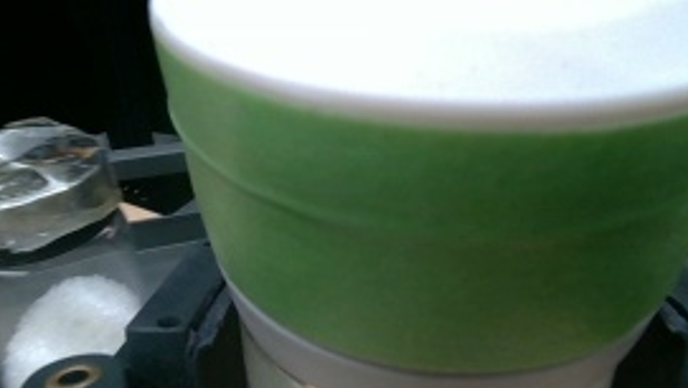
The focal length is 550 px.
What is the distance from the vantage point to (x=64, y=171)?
181 mm

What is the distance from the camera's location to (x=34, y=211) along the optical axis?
0.552 feet

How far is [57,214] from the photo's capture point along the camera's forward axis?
17.3 cm

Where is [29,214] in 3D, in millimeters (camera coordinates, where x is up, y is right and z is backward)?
(-6, -94, -168)

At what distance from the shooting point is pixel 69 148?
0.195 metres

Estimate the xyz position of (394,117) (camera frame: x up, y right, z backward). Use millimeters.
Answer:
(5, 4, -40)

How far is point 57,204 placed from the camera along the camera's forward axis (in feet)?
0.566

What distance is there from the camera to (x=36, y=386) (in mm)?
64

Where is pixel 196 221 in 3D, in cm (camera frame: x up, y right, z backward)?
(-1.6, -8.4, -32.0)

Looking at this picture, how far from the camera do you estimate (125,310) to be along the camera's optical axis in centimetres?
20.5

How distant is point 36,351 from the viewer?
0.189 metres

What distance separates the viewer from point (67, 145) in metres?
0.196
